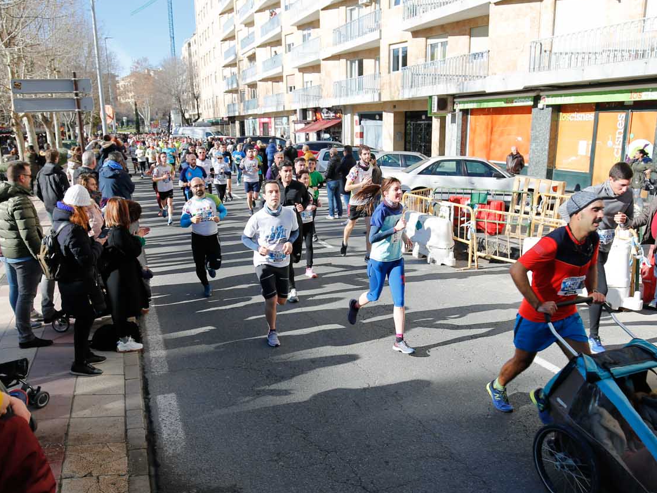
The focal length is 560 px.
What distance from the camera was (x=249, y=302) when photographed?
25.6 feet

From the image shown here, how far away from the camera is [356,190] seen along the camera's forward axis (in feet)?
27.8

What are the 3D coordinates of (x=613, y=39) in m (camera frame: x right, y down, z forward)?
(8.48, -6.14, 17.29)

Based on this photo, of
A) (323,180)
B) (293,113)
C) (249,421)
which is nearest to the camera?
(249,421)

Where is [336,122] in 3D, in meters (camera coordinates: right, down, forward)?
(0.43, -7.56, 35.02)

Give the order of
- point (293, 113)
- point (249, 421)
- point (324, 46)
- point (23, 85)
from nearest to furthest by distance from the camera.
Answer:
point (249, 421) < point (23, 85) < point (324, 46) < point (293, 113)

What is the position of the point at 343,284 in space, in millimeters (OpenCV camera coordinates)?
(229, 599, 8731)

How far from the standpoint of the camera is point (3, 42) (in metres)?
27.3

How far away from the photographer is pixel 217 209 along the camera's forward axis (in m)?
7.72

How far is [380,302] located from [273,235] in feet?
7.43

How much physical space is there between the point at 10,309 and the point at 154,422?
398 cm

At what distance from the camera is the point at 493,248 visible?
1021 centimetres

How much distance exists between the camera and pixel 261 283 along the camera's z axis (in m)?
6.06

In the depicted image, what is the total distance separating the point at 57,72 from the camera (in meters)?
41.2

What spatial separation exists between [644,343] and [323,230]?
400 inches

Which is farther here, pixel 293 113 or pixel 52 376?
pixel 293 113

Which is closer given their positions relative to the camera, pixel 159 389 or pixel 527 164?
pixel 159 389

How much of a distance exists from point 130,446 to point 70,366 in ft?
5.88

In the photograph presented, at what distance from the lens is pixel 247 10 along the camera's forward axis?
53.9 metres

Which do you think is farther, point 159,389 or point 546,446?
point 159,389

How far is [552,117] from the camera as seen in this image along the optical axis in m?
19.8

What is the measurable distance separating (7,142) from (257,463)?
169 ft

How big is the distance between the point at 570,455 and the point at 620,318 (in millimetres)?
4362
